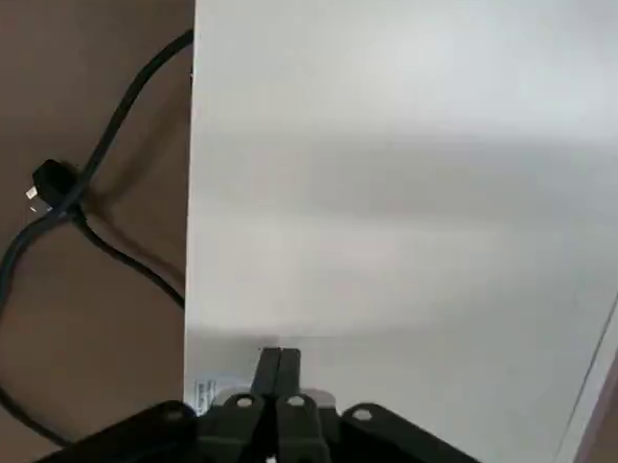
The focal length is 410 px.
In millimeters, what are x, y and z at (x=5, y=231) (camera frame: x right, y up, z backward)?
(-259, 0, -340)

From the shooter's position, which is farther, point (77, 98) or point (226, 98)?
point (77, 98)

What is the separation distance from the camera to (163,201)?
0.35 m

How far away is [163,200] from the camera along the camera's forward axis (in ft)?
1.14

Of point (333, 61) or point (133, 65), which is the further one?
point (133, 65)

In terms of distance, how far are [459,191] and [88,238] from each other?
295 mm

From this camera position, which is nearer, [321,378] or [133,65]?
[321,378]

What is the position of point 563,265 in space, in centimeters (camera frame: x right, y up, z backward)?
(10.5, -1.4, -16.8)

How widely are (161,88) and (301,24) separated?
231 mm

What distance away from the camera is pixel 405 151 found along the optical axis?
14.4 cm

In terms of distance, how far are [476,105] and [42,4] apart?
321 millimetres

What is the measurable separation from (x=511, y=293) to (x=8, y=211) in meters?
0.38

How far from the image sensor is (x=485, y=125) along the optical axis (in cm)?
14.4

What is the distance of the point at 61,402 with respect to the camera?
1.291ft

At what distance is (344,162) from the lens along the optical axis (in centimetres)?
14.2

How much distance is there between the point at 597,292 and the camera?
0.17m

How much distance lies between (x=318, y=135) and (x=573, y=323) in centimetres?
14.1

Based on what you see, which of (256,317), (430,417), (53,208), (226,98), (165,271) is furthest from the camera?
(165,271)

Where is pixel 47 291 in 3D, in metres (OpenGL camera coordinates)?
(-0.236, -0.054, -0.359)

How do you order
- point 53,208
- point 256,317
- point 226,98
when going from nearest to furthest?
point 226,98, point 256,317, point 53,208

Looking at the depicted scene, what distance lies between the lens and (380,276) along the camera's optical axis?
0.518 ft

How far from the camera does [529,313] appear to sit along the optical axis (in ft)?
0.57

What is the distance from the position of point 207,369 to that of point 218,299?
0.106 ft
